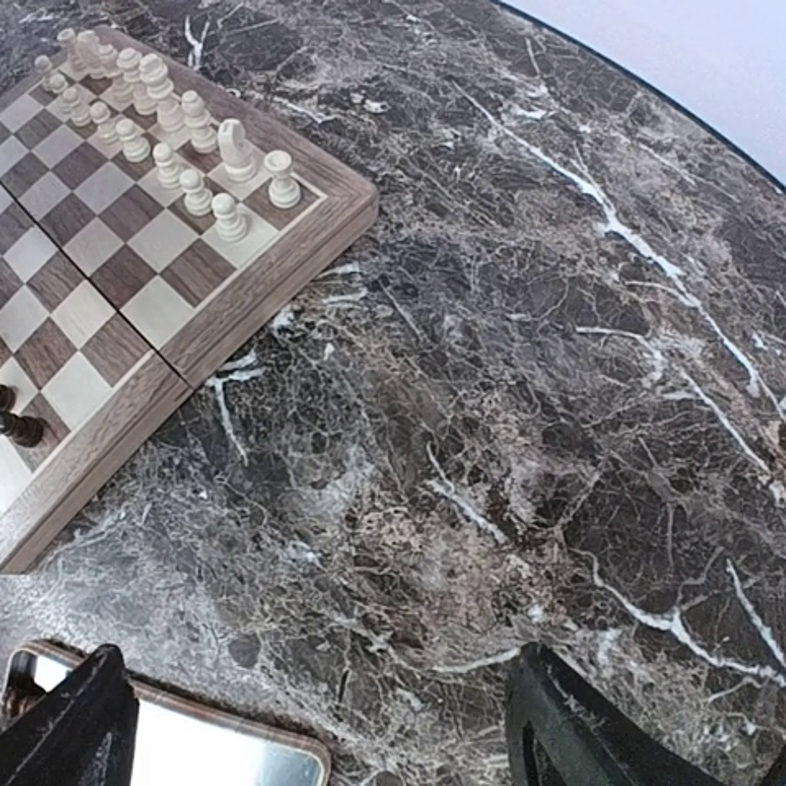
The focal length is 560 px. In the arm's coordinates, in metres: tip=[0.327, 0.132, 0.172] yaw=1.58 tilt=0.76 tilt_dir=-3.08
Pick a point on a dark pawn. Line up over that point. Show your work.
Dark pawn: pixel (23, 429)
Going straight down, the gripper lands at: (340, 612)
Error right in the image ≈ -0.150 m
Error up in the image ≈ 0.081 m
Image right, in the arm's axes = (cos(yaw), sin(yaw)) = (cos(1.58), sin(1.58)) = (-0.009, 1.000)
Image up, in the arm's axes = (-sin(yaw), cos(yaw)) = (-1.000, -0.009)
Move = error right * image right + error up * image up = -0.150 * (-0.009, 1.000) + 0.081 * (-1.000, -0.009) = (-0.080, -0.151) m
New position = tip + move = (0.327, 0.132) + (-0.080, -0.151) = (0.247, -0.019) m
Length of the move = sqrt((-0.080)^2 + (-0.151)^2) = 0.171 m
Lined up before the move (within 0.02 m)? 0.171 >= 0.02, so no
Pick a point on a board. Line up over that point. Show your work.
Board: pixel (110, 298)
Going straight down, the gripper lands at: (340, 612)
Error right in the image ≈ -0.117 m
Error up in the image ≈ 0.154 m
Image right, in the arm's axes = (cos(yaw), sin(yaw)) = (cos(1.58), sin(1.58)) = (-0.009, 1.000)
Image up, in the arm's axes = (-sin(yaw), cos(yaw)) = (-1.000, -0.009)
Move = error right * image right + error up * image up = -0.117 * (-0.009, 1.000) + 0.154 * (-1.000, -0.009) = (-0.153, -0.118) m
New position = tip + move = (0.327, 0.132) + (-0.153, -0.118) = (0.174, 0.014) m
Length of the move = sqrt((-0.153)^2 + (-0.118)^2) = 0.193 m
Lined up before the move (within 0.02 m)? 0.193 >= 0.02, so no
